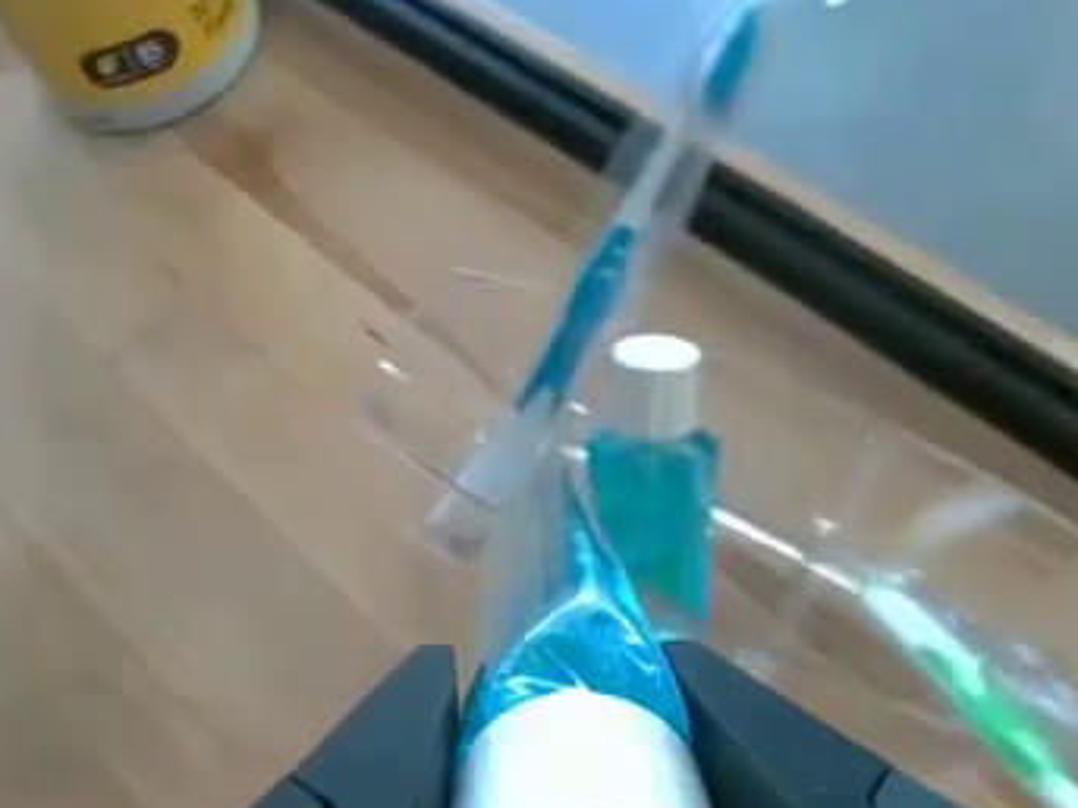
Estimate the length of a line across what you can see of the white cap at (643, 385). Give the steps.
Real size ~ 1.8 cm
Endpoints: (612, 384), (700, 388)
Size in pixels = sqrt((700 - 612)**2 + (388 - 384)**2) = 88 px
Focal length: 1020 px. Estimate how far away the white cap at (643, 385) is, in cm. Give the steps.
Distance from the camera = focal length * real size / size in pixels = 1020 * 1.8 / 88 = 20.9 cm
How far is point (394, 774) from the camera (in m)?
0.07
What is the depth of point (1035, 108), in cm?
38.3
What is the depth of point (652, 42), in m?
0.41
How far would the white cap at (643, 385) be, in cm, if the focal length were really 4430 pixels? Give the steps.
Distance from the camera = focal length * real size / size in pixels = 4430 * 1.8 / 88 = 90.6 cm
